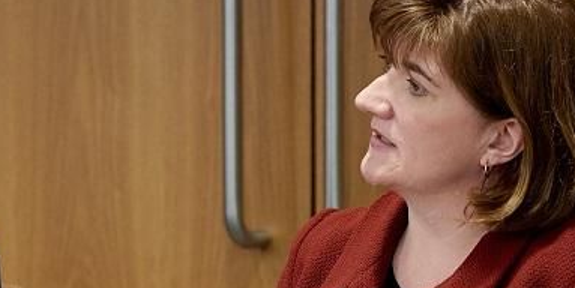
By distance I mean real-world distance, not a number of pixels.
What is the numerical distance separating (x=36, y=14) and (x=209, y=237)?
594 millimetres

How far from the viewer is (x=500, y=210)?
3804 mm

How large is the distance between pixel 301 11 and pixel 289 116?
0.19 m

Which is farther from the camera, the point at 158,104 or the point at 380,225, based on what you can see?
the point at 158,104

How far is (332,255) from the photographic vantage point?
426 centimetres

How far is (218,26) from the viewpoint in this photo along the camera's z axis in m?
6.20

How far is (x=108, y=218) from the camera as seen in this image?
6452 mm

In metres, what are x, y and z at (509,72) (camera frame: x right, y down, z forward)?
(0.25, -0.08, 3.77)

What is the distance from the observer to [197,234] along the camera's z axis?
6.29 m

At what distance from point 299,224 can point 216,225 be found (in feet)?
0.64

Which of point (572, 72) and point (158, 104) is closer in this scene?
point (572, 72)

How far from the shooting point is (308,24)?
6.05m

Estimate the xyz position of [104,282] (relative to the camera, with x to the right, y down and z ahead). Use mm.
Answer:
(-351, 266, 6477)

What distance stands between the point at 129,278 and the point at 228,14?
26.0 inches

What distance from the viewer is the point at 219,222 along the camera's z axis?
6.25 m

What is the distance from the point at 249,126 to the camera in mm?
6158

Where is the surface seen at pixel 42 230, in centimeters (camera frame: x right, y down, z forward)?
(-48, 17, 657)

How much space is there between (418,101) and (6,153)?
9.21 feet

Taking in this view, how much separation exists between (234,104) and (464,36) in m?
2.31

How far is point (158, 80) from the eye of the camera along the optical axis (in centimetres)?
632
